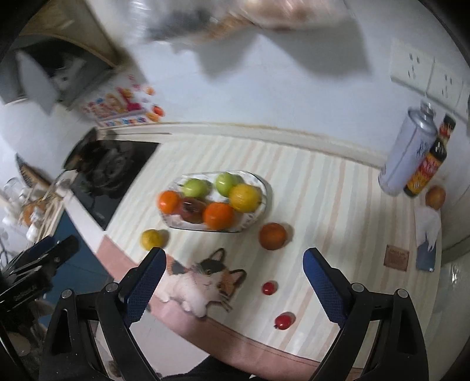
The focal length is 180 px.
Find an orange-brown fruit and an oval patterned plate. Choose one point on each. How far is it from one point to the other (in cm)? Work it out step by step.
Orange-brown fruit: at (272, 235), depth ≈ 32.6 cm
Oval patterned plate: at (258, 210), depth ≈ 38.4 cm
Offset across the image ≈ 4.7 cm
Depth offset = 38.4 - 32.6 = 5.8 cm
Total distance = √(offset across the image² + depth offset²) = √(4.7² + 5.8²) = 7.5 cm
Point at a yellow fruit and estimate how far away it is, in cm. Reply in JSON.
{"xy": [152, 239], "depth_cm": 39.6}
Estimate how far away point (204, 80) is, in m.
0.40
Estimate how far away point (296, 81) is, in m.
0.31
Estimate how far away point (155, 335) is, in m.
0.97
